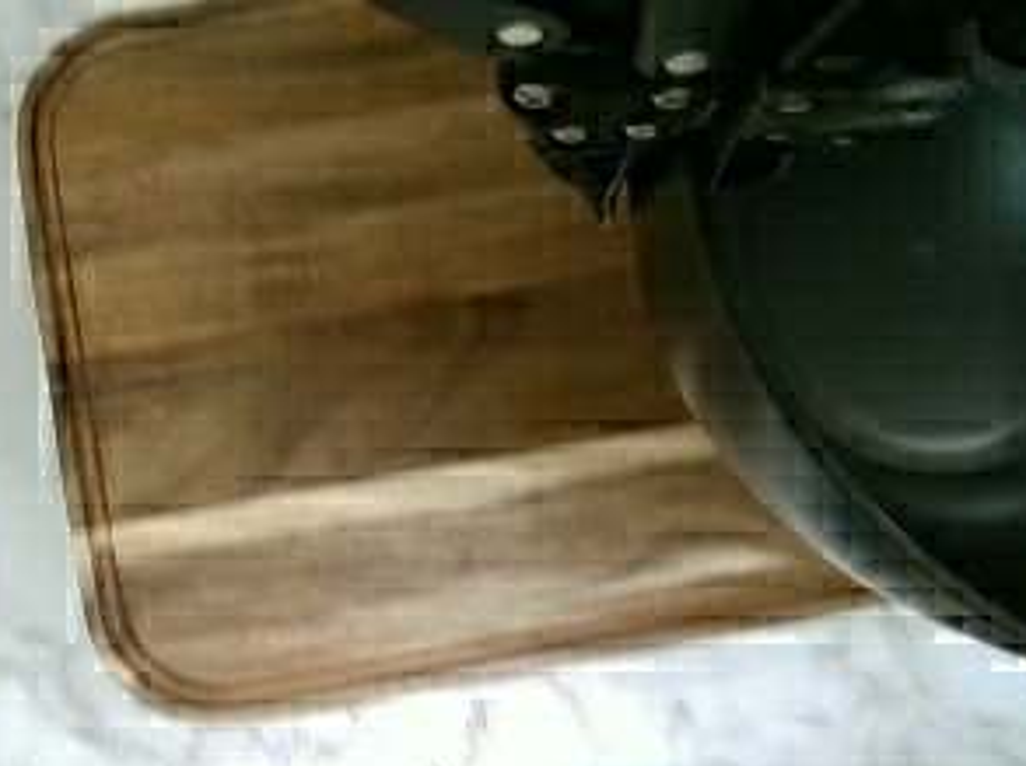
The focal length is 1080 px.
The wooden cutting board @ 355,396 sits 0.45 meters from the camera.
